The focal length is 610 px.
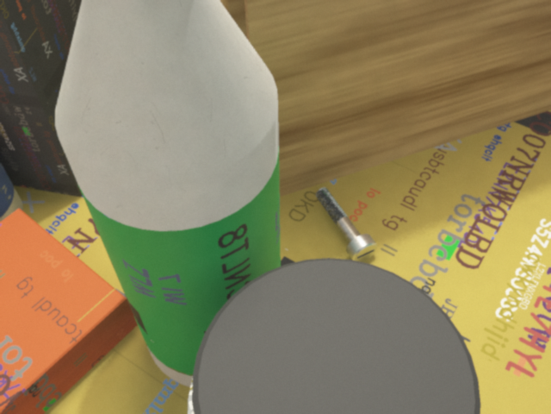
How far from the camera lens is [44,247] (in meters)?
0.30

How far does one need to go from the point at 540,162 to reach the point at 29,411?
307 millimetres

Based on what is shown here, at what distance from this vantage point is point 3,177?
1.059 feet

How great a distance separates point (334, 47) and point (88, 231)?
0.17 metres

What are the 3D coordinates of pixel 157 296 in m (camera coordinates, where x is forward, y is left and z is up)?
(0.216, 0.042, -0.032)

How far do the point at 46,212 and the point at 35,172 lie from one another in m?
0.02

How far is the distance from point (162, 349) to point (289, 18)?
15.1 centimetres

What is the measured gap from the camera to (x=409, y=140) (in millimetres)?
358

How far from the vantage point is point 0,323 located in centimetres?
27.4

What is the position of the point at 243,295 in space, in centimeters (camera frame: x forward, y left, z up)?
(18.8, 1.0, -2.7)

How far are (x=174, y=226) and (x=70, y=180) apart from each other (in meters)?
0.18

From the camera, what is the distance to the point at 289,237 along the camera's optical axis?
0.33 m

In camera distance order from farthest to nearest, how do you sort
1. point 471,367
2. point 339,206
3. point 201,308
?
point 339,206, point 201,308, point 471,367

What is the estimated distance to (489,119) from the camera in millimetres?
374

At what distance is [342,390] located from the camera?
6.68 inches

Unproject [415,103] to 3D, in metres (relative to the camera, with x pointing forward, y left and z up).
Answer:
(0.334, -0.077, 0.057)

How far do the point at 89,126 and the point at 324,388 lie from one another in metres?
0.10

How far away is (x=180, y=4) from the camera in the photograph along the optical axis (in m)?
0.15

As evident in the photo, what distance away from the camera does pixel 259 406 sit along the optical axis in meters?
0.17

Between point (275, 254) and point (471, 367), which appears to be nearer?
point (471, 367)

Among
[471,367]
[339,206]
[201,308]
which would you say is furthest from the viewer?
[339,206]

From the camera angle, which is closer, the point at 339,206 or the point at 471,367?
the point at 471,367
